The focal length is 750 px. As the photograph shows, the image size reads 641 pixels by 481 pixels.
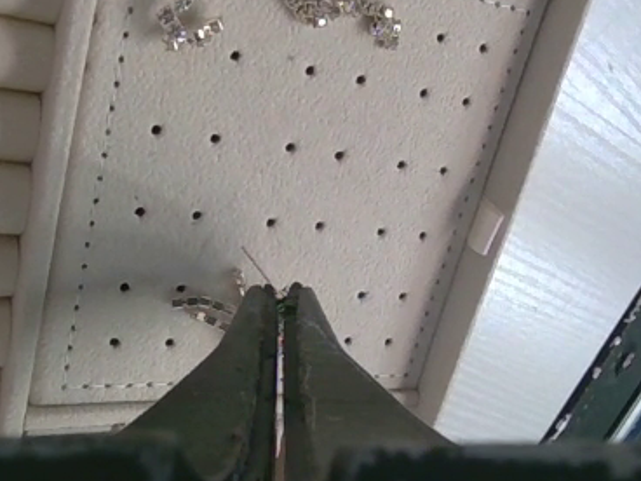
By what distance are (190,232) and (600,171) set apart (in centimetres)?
22.1

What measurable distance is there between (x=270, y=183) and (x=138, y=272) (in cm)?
3.2

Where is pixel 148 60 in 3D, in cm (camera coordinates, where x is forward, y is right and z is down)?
(13.1, -3.1, -3.2)

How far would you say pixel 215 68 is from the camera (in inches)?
5.40

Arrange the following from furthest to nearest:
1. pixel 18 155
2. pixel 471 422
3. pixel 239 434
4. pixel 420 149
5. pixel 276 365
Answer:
pixel 471 422, pixel 420 149, pixel 18 155, pixel 276 365, pixel 239 434

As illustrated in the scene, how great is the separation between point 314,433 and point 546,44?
12.0 centimetres

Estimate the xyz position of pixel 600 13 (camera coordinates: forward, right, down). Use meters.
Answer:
(0.279, 0.104, -0.085)

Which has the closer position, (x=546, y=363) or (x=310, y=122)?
(x=310, y=122)

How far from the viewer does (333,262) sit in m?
0.169

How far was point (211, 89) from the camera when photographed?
13.9 centimetres

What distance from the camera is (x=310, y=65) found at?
0.146 meters

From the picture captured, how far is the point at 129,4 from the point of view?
125 mm

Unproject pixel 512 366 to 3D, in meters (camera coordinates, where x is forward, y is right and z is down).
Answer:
(0.340, 0.085, 0.056)

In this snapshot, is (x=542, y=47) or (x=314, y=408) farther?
(x=542, y=47)

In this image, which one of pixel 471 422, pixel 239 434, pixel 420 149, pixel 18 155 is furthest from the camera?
pixel 471 422

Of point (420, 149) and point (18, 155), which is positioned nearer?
point (18, 155)

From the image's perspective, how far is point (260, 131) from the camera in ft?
0.482

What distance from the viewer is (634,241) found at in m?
0.346

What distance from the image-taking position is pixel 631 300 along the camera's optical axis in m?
0.366

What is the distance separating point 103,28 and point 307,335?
0.062 meters

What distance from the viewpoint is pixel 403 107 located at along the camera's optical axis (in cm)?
16.0

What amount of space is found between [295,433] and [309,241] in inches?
3.39

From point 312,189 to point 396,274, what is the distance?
0.111 ft
